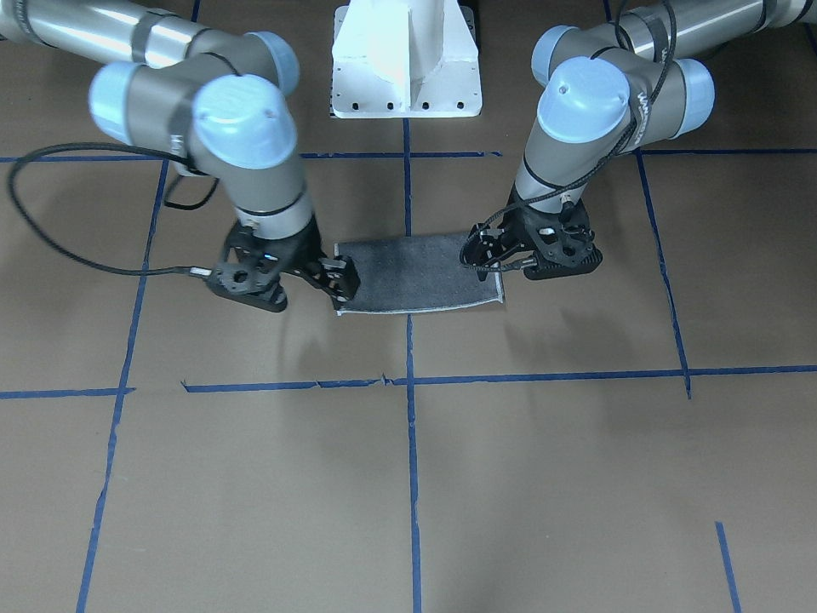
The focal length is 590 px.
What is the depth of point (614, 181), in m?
0.997
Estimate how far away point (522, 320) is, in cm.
88.0
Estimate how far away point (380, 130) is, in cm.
101.7
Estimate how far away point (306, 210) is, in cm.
59.6
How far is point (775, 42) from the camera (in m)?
1.141
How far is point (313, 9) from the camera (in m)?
1.126
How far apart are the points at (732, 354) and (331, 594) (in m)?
0.651
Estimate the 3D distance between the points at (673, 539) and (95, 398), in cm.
79.6
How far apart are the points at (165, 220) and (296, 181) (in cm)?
47.5
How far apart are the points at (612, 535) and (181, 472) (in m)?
0.567
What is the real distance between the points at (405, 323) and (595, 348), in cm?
28.3
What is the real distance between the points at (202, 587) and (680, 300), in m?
0.771
